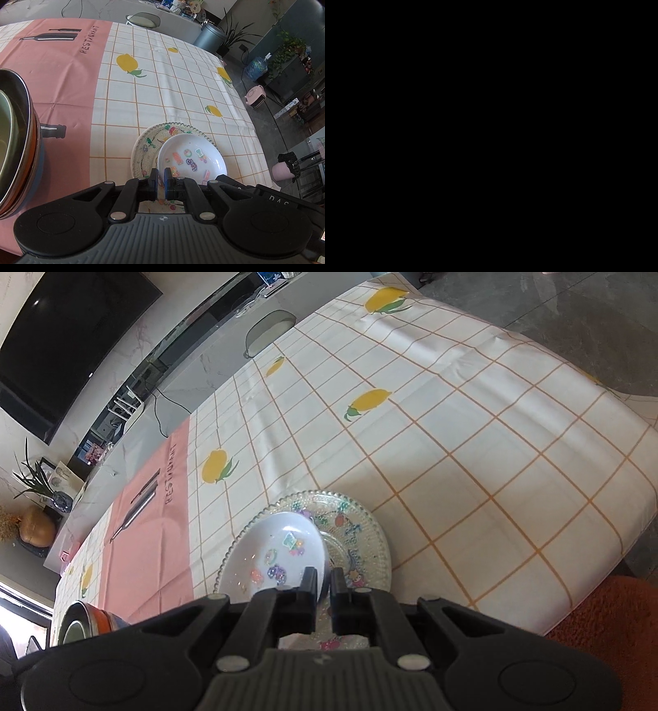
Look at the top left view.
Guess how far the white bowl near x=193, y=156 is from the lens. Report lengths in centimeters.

19.2 cm.

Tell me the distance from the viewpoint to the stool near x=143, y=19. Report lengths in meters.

It's roughly 0.895 m from the lens.

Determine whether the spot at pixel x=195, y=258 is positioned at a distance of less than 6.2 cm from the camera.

yes

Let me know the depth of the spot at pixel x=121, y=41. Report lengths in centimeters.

Roughly 31.0 cm from the viewpoint.

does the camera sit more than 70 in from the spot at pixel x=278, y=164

no

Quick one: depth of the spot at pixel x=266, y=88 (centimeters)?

The spot at pixel x=266, y=88 sits about 204.7 cm away.

